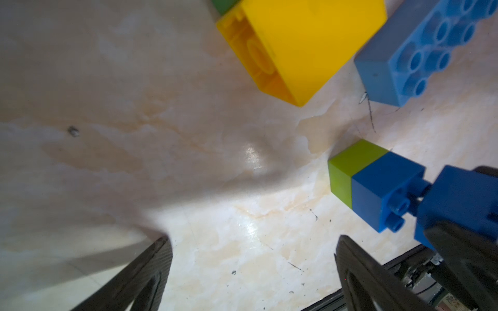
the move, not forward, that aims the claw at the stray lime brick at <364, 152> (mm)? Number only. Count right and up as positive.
(74, 34)
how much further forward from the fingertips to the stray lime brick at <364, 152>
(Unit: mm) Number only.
39
